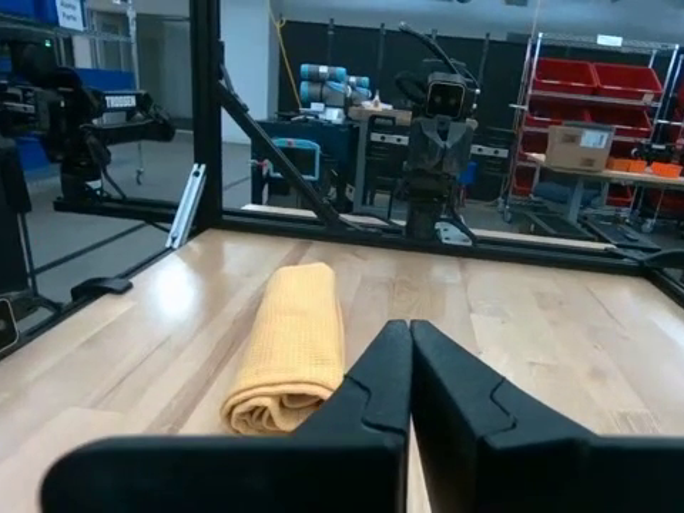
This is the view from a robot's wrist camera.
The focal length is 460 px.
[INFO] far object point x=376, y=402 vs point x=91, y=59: Point x=91, y=59.
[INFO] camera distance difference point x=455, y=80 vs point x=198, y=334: 0.11 metres.
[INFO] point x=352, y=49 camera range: 3.56 metres.
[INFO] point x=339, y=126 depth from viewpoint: 2.54 metres.
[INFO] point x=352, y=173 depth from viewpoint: 2.61 metres.
